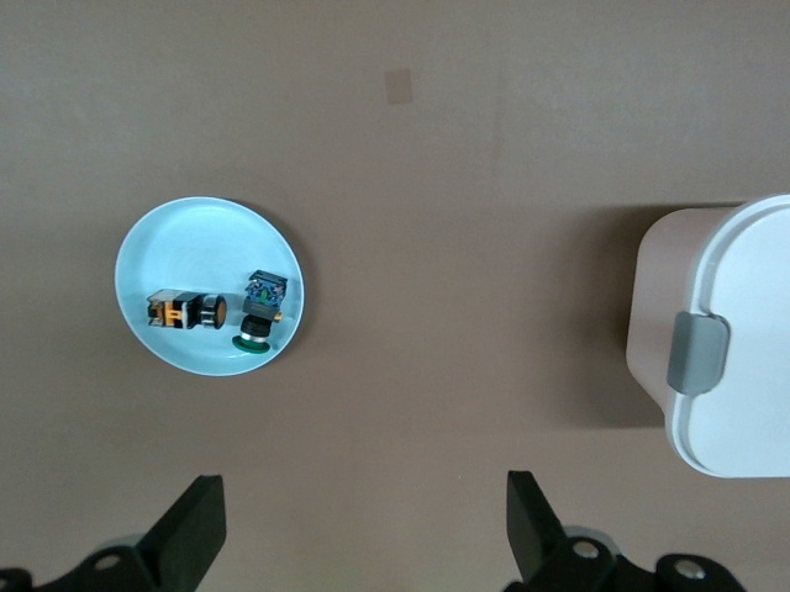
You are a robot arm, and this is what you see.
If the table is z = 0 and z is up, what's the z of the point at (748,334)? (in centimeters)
Approx. 15.6 cm.

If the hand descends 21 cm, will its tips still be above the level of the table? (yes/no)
Yes.

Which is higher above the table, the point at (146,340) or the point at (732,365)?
The point at (732,365).

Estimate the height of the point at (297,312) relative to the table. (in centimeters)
Approx. 1.6 cm.

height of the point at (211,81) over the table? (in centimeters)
Approx. 0.0 cm.

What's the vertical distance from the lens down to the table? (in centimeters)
Approx. 48.1 cm.

